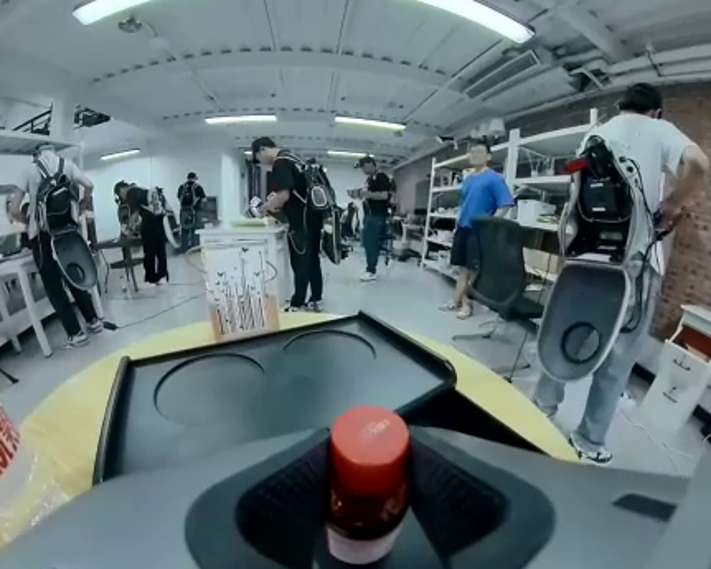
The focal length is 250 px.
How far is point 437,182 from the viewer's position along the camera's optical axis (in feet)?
13.48

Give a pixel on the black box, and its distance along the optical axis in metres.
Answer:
(271,390), 0.163 metres

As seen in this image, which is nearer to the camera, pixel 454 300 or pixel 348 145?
pixel 454 300

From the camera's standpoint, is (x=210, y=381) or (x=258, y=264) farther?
(x=258, y=264)

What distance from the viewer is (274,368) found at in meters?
0.18

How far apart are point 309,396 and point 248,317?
237mm

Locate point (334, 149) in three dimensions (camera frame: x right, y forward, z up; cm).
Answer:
(-46.9, 501.1, 287.4)

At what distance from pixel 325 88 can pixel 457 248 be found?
323.3 centimetres

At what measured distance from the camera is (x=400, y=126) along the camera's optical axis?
392.3 centimetres

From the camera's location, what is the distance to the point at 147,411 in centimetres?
12.5

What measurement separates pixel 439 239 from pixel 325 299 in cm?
234.9

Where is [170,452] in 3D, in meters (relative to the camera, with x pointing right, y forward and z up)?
(-0.105, 0.103, -0.090)

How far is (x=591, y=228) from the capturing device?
0.71 m

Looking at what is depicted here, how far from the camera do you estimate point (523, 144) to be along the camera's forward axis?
2.10 meters

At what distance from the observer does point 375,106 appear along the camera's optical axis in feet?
12.96

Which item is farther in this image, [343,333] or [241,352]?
[343,333]

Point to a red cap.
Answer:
(370, 441)

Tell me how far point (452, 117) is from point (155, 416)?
5.25 meters

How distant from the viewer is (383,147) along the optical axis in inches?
199.60
